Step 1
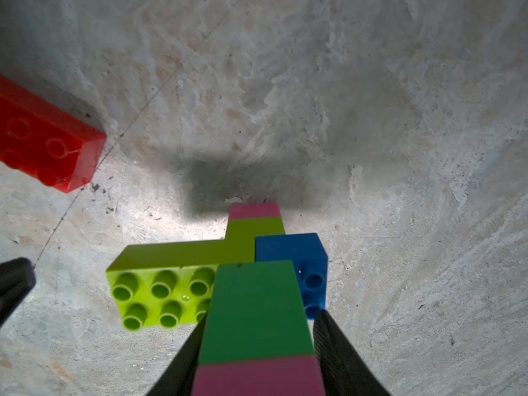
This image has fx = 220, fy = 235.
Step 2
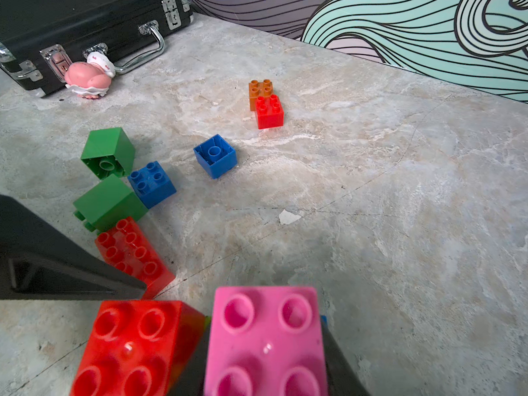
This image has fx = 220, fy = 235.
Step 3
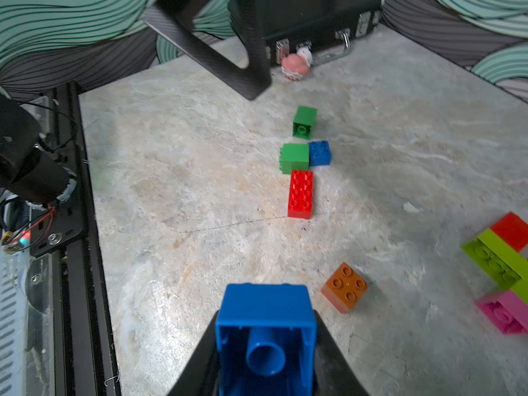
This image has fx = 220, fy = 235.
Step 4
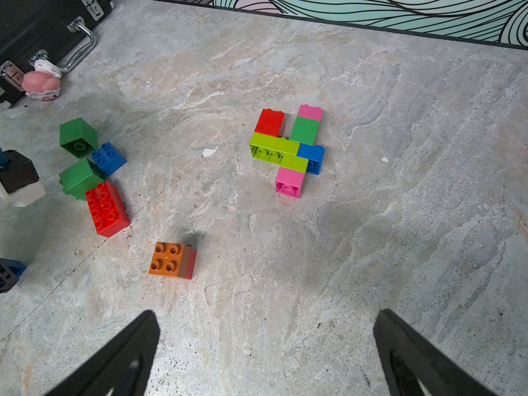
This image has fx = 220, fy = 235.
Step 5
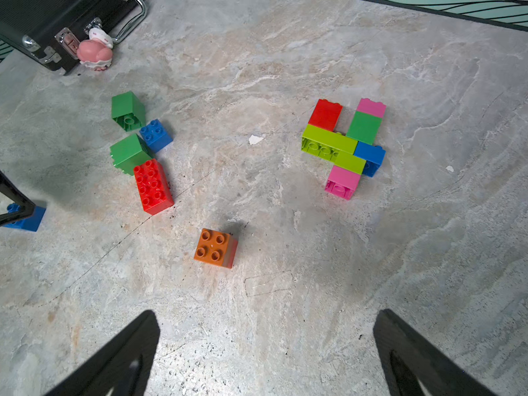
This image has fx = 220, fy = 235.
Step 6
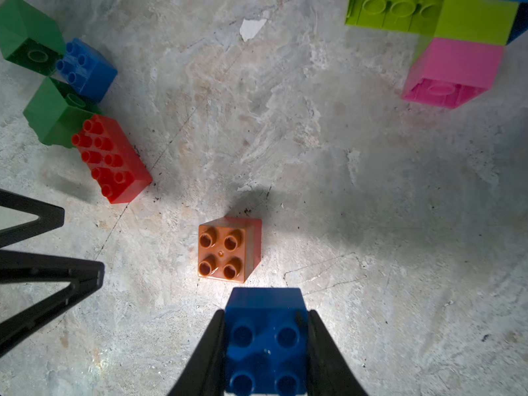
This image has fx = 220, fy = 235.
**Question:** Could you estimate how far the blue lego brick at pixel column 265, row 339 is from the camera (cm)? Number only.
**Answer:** 8.3

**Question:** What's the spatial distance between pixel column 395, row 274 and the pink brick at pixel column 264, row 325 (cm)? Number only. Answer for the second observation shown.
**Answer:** 16.4

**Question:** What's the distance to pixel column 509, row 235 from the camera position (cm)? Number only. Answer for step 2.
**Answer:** 20.8

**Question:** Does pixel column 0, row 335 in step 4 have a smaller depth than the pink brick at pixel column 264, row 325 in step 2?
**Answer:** Nope.

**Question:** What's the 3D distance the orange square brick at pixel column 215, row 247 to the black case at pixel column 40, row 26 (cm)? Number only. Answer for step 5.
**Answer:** 45.0

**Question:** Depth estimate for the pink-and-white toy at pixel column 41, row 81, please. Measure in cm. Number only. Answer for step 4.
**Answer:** 36.8

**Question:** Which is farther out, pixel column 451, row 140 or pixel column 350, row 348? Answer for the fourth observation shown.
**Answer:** pixel column 451, row 140

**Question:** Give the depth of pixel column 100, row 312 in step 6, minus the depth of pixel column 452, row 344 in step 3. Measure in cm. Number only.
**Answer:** -3.4

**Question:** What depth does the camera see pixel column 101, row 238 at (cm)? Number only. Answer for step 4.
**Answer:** 28.4

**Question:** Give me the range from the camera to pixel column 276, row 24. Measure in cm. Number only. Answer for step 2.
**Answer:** 45.0

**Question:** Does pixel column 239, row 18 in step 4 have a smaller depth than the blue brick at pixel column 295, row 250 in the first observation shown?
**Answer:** Nope.

